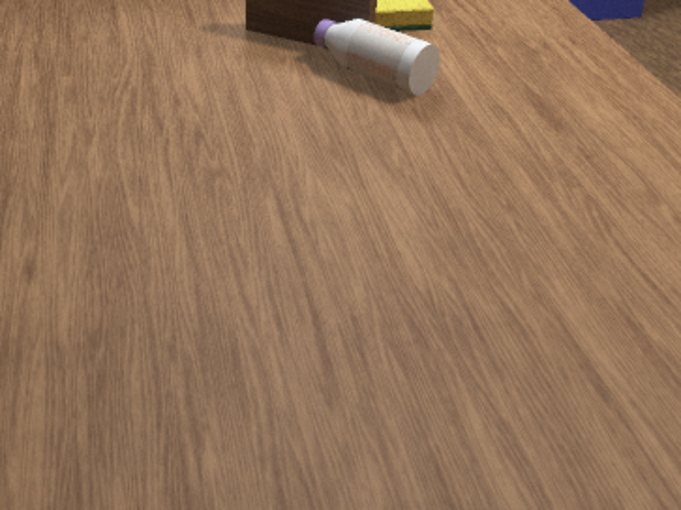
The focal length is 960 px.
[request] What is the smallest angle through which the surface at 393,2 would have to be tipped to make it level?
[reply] 2°
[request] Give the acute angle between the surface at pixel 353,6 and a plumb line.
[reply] 0°
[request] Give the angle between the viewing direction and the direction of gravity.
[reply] 54°
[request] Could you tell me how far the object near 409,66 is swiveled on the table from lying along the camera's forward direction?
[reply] 52°
